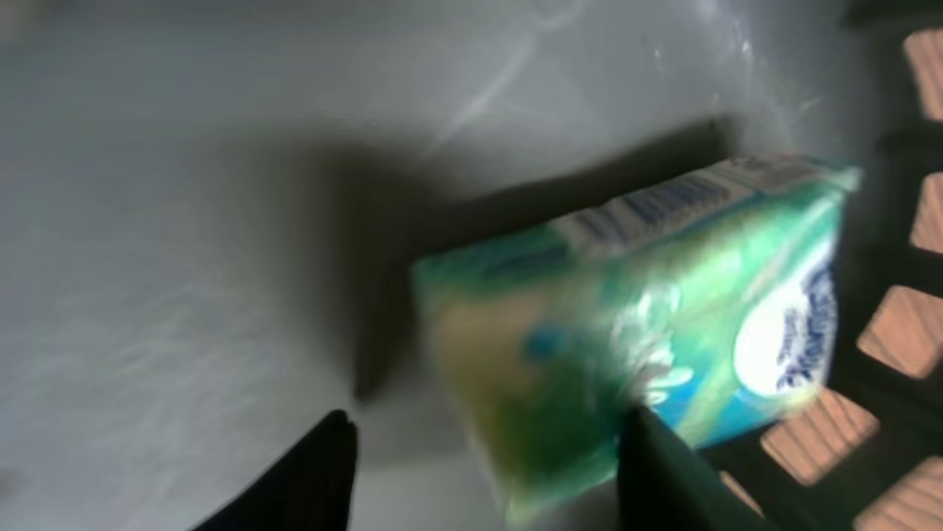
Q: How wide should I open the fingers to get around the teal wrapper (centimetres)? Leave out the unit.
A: 6.6
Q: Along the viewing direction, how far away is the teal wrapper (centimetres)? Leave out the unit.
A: 7.2
